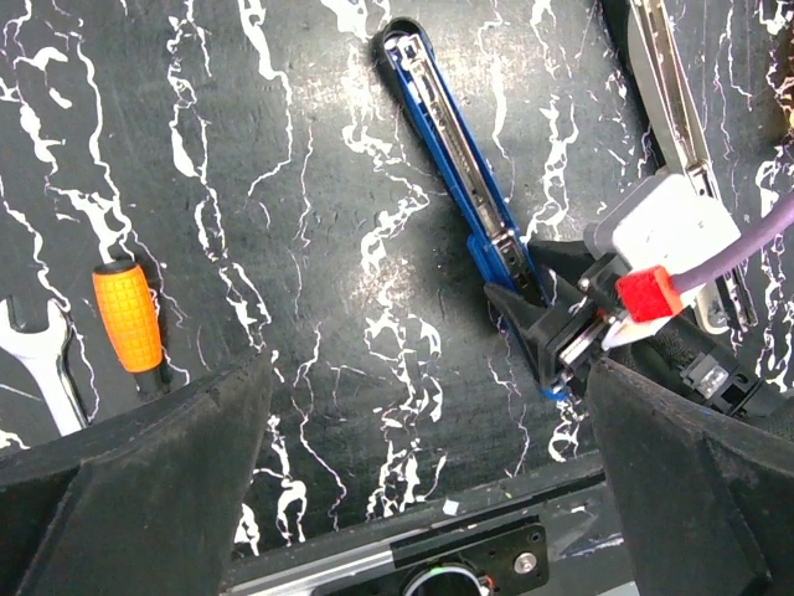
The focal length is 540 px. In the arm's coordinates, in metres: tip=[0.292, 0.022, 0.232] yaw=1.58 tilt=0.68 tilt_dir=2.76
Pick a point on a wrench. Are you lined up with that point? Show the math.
Wrench: pixel (37, 348)
Going straight down, the gripper lands at: (335, 251)
Gap right in the picture ~ -0.174 m
Gap up in the picture ~ -0.048 m
Picture right, in the arm's axes = (cos(yaw), sin(yaw)) = (cos(1.58), sin(1.58)) = (-0.009, 1.000)
Picture up, in the arm's axes = (-sin(yaw), cos(yaw)) = (-1.000, -0.009)
Move = gap right * picture right + gap up * picture up = -0.174 * (-0.009, 1.000) + (-0.048) * (-1.000, -0.009) = (0.050, -0.174) m
New position = tip + move = (0.292, 0.022) + (0.050, -0.174) = (0.342, -0.152) m
Distance to move = sqrt(0.050**2 + (-0.174)**2) = 0.181 m
Lined up (within 0.02 m)? 0.181 >= 0.02, so no
